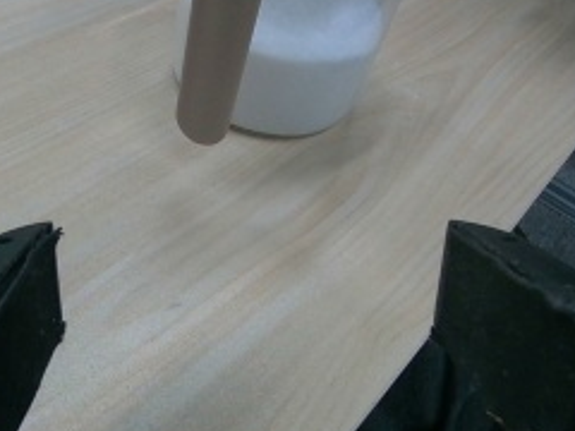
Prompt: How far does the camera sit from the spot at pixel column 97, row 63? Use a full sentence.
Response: The spot at pixel column 97, row 63 is at a depth of 8.3 inches.

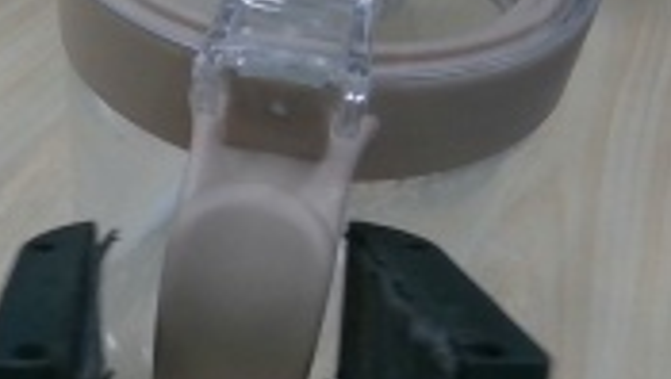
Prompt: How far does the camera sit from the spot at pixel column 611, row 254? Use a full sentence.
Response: The spot at pixel column 611, row 254 is at a depth of 8.9 inches.

